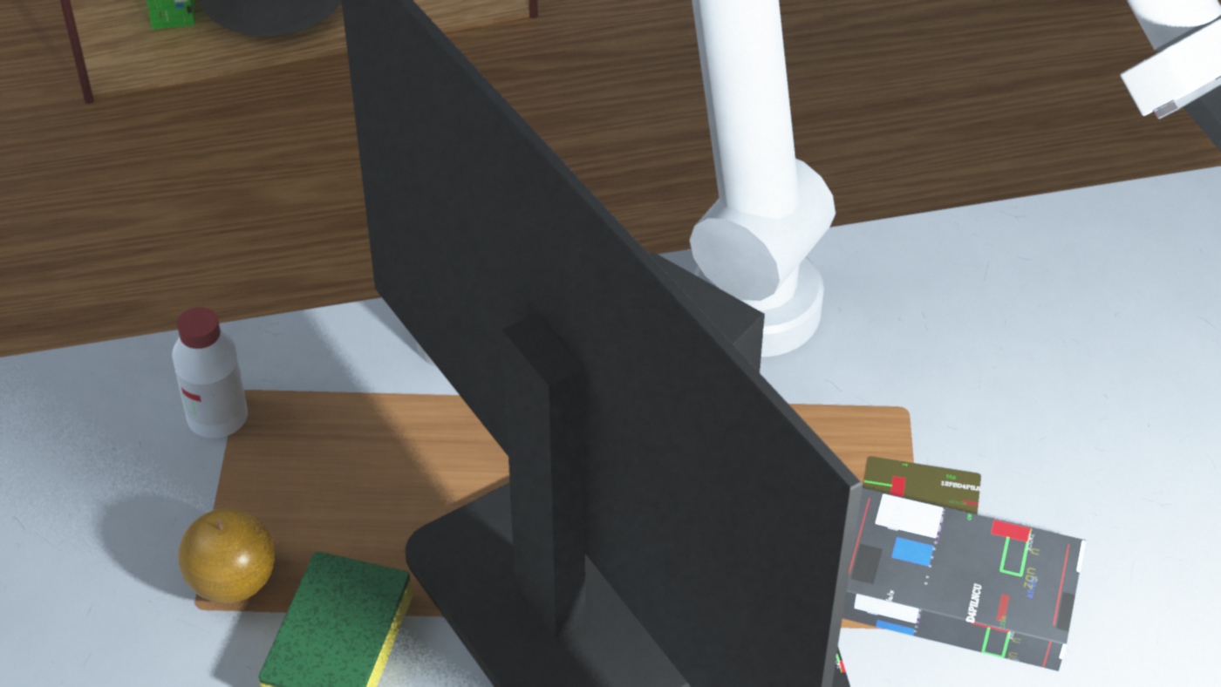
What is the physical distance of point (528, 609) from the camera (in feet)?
4.81

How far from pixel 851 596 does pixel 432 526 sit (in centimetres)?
30.9

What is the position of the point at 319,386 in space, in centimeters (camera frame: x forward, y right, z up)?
(161.8, -22.7, -3.4)

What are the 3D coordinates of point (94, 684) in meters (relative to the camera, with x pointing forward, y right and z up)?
(1.435, -0.358, -0.237)

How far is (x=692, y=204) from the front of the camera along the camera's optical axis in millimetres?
2893

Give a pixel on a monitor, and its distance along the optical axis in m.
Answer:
(587, 409), 1.286 m

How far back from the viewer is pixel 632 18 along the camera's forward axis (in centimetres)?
316.5

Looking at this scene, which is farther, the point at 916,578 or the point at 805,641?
the point at 916,578

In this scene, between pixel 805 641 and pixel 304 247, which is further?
pixel 304 247

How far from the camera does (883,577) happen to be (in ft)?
4.77

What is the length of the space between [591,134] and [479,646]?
162.8 centimetres

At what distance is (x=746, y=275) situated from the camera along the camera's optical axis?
62.22 inches

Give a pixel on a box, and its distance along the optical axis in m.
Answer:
[963, 579], 1.455 m

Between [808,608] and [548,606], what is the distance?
34.8cm

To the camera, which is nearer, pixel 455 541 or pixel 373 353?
pixel 455 541

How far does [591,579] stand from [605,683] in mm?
88

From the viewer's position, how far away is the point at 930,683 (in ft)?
4.72

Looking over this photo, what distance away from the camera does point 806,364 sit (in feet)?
5.37

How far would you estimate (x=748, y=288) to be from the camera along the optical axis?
1589 mm
